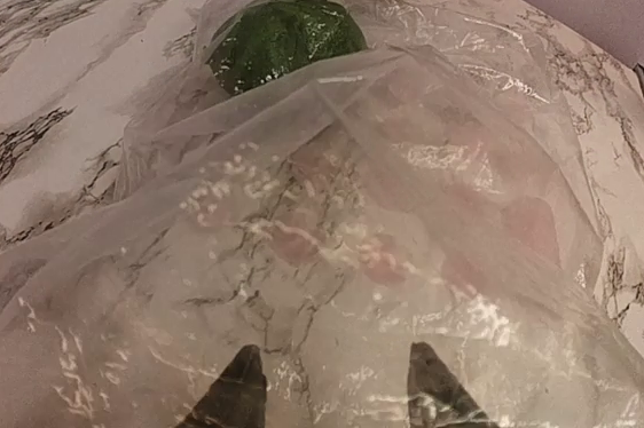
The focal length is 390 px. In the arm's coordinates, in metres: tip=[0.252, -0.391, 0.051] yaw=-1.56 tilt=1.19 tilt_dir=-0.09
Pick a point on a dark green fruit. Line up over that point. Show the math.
Dark green fruit: at (281, 33)
Where the gripper would land: (310, 386)
Error right in the image ≈ -0.027 m
Error up in the image ≈ 0.149 m
Image right, in the arm's axes = (cos(yaw), sin(yaw)) = (cos(-1.56), sin(-1.56)) = (0.011, -1.000)
Image up, in the arm's axes = (-sin(yaw), cos(yaw)) = (1.000, 0.011)
Move = error right * image right + error up * image up = -0.027 * (0.011, -1.000) + 0.149 * (1.000, 0.011) = (0.149, 0.029) m
Goal = tip + move = (0.252, -0.391) + (0.149, 0.029) = (0.401, -0.362) m
Distance to move = sqrt(0.149^2 + 0.029^2) = 0.152 m
Already lined up (within 0.02 m)? 0.152 >= 0.02, so no
